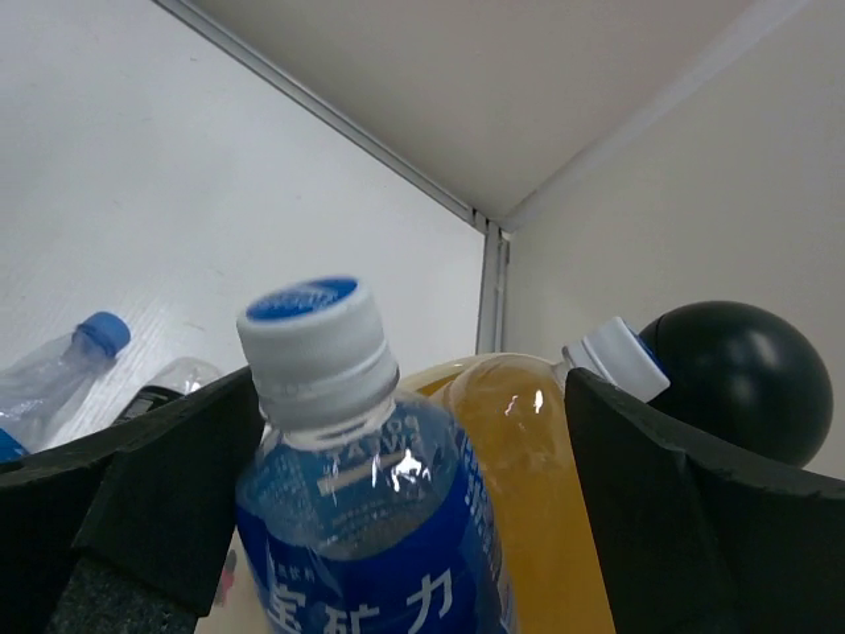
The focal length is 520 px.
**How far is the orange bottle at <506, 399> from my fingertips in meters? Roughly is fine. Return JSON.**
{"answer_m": 0.05}

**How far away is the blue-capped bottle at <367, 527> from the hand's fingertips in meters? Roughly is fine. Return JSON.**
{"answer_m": 0.05}

